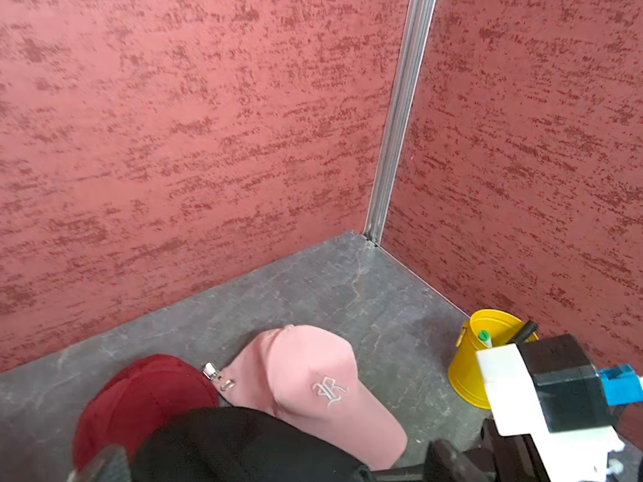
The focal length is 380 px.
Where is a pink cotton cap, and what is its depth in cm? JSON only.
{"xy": [292, 373], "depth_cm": 56.2}
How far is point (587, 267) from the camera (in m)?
0.60
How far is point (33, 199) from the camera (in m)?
0.52
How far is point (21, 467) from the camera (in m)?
0.51
